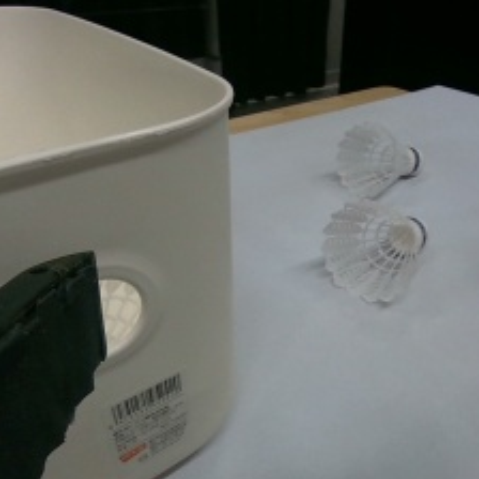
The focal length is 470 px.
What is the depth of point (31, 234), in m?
0.105
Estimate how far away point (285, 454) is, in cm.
20.3
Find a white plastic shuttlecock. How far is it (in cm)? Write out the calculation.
Pixel: (375, 240)
Edges: (352, 292), (388, 207)
Size in pixels = √((388 − 352)² + (292 − 207)²) = 92 px
True size ≈ 5.9 cm
Depth = focal length × true size ÷ size in pixels = 470 × 5.9 ÷ 92 = 30.1 cm
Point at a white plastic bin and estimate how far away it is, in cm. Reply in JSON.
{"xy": [82, 163], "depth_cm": 10.6}
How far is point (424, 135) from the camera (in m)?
0.528
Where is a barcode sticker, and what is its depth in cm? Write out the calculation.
Pixel: (148, 413)
Edges: (115, 440), (186, 404)
Size in pixels = √((186 − 115)² + (440 − 404)²) = 80 px
True size ≈ 2.6 cm
Depth = focal length × true size ÷ size in pixels = 470 × 2.6 ÷ 80 = 15.3 cm
